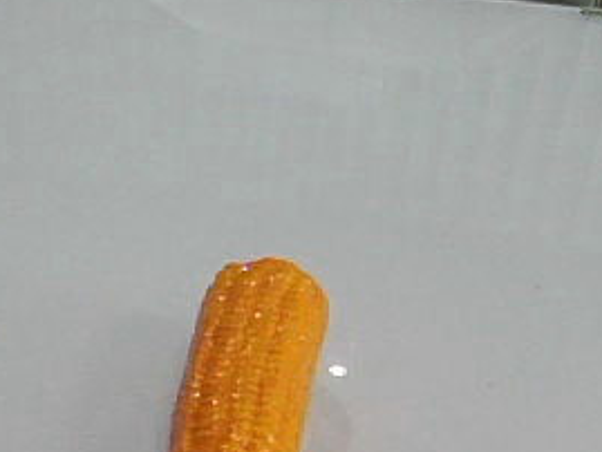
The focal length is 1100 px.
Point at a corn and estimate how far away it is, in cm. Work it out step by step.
Position in the image: (256, 345)
Edge pixels: (186, 369), (309, 393)
Size in pixels = √((309 − 186)² + (393 − 369)²) = 125 px
Physical size ≈ 4.0 cm
Distance = focal length × physical size ÷ size in pixels = 1100 × 4.0 ÷ 125 = 35.2 cm
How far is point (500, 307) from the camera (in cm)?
47.3
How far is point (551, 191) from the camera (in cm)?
57.8
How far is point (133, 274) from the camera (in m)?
0.466
